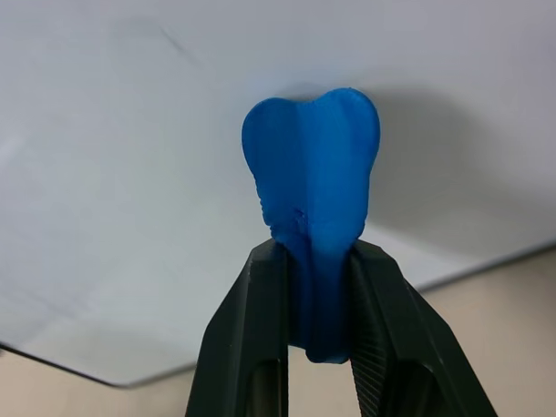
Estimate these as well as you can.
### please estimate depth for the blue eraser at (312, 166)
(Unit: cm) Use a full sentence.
Measured from the camera, the blue eraser at (312, 166) is 8.6 centimeters away.

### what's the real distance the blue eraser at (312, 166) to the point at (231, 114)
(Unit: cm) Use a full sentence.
Measured point to point, the blue eraser at (312, 166) and the point at (231, 114) are 2.7 centimeters apart.

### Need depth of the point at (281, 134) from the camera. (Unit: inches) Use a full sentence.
The point at (281, 134) has a depth from the camera of 3.4 inches.

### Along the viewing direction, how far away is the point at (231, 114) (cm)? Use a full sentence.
From the lens, the point at (231, 114) is about 9.6 centimeters away.

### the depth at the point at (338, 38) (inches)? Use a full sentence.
Relative to the camera, the point at (338, 38) sits at a depth of 3.3 inches.

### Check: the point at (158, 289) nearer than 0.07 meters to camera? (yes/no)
no

